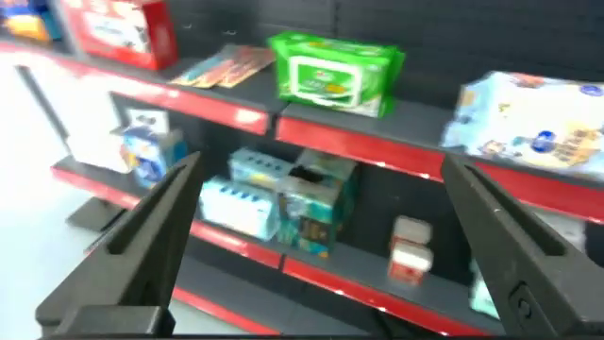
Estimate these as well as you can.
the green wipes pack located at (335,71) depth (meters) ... 0.469
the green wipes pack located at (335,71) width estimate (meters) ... 0.106
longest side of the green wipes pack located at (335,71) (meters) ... 0.189
